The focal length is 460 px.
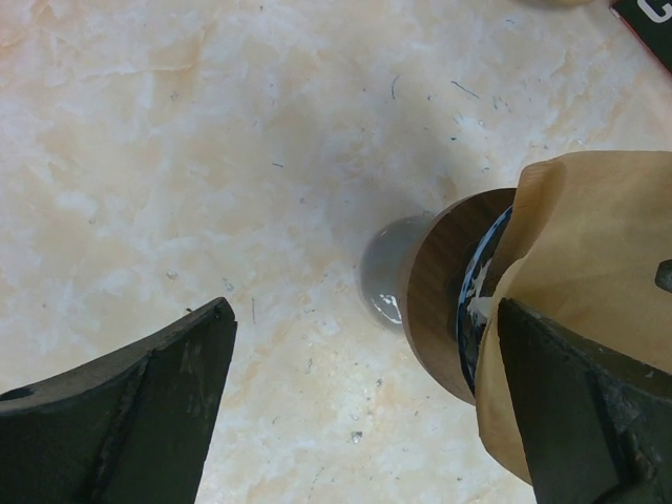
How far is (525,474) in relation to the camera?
0.124 meters

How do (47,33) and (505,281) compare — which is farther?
(47,33)

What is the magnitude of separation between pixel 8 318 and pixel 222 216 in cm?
15.2

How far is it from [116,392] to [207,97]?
10.91 inches

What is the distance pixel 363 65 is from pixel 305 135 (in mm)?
68

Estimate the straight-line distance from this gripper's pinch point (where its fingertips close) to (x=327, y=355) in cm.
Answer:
19.2

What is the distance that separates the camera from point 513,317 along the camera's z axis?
0.126 metres

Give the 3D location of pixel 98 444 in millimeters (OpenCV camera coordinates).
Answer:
(-38, 31, 76)

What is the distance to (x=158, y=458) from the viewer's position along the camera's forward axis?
3.79 inches

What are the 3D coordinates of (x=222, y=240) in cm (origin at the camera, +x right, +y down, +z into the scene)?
(-7.9, -0.8, 32.3)

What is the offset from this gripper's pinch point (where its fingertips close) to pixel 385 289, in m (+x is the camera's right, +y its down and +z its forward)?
(0.028, 0.008, 0.186)

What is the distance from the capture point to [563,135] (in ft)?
1.140

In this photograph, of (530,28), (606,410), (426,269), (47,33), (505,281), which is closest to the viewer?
(606,410)

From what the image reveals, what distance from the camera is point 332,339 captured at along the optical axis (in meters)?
0.332

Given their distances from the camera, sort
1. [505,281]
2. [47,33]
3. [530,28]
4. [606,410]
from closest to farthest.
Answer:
[606,410]
[505,281]
[47,33]
[530,28]

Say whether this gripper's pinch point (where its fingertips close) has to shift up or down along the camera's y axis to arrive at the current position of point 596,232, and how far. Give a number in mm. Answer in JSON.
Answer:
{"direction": "up", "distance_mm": 25}

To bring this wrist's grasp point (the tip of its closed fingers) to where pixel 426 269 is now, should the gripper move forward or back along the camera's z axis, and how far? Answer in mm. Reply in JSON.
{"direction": "forward", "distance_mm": 42}

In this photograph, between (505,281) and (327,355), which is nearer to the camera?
(505,281)

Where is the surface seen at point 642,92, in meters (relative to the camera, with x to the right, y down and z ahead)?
(0.252, -0.131, 0.354)

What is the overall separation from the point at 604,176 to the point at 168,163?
0.276 m

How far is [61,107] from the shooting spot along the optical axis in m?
0.310

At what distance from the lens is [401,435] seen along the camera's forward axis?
33.9 centimetres

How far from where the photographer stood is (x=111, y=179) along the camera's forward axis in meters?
0.314

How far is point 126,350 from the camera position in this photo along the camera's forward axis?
10.4 cm

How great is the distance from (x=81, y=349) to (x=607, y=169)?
32.5cm

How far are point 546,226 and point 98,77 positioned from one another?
1.012 feet
